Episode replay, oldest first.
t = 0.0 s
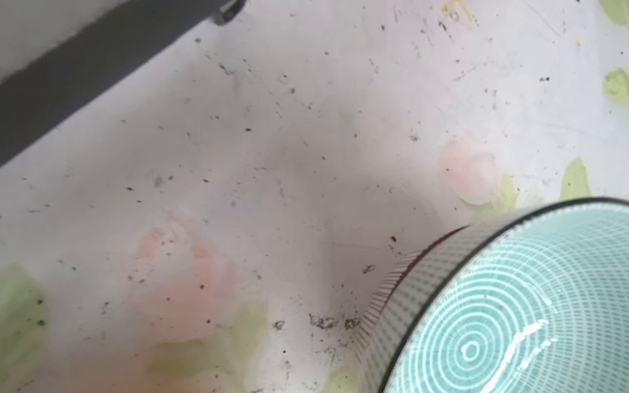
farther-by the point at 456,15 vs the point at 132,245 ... 50 mm
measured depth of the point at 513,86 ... 239 mm
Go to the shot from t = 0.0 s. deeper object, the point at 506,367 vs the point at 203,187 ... The point at 203,187
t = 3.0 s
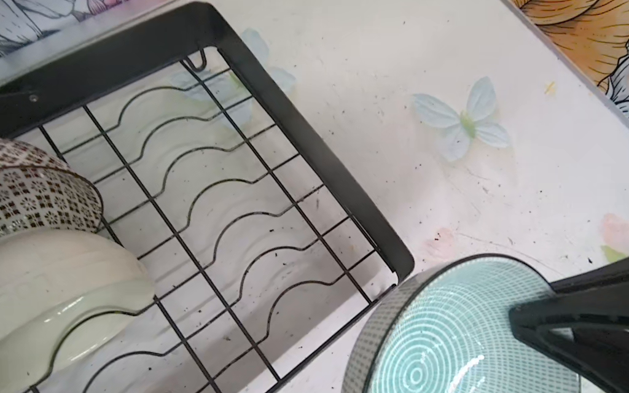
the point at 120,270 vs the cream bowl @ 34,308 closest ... The cream bowl @ 34,308
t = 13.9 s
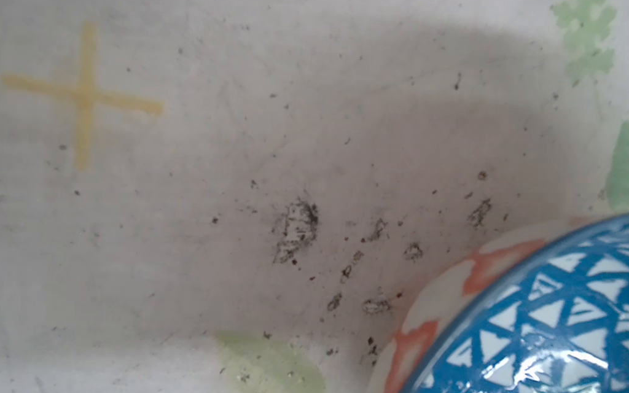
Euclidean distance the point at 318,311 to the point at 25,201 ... 79 mm
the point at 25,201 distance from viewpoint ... 112 mm
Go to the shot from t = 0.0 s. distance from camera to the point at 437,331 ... 131 mm
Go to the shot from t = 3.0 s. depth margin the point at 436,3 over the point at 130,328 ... 167 mm
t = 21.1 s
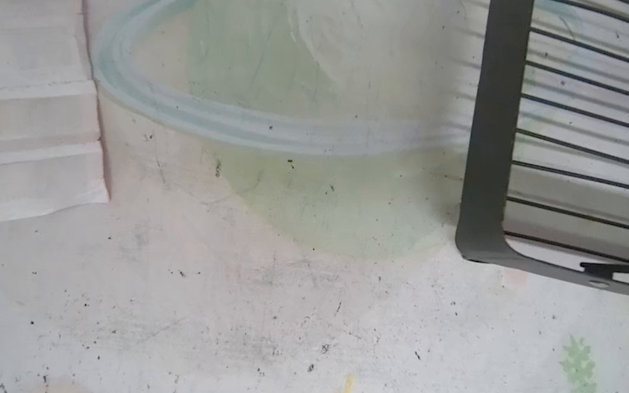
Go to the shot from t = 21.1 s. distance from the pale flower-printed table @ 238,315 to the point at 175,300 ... 31 mm
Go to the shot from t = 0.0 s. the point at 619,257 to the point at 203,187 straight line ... 157 mm
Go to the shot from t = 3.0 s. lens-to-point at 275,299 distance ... 351 mm
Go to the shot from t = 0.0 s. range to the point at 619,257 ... 110 mm
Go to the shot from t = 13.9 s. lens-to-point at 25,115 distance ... 109 mm
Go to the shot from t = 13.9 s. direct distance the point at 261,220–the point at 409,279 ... 49 mm
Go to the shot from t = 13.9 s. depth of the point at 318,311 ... 125 mm
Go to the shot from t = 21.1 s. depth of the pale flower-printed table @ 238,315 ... 214 mm
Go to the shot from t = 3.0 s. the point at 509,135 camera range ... 435 mm
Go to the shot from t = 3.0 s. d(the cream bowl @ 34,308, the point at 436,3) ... 485 mm
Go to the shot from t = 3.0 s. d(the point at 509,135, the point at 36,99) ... 432 mm
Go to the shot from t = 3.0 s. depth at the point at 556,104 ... 457 mm
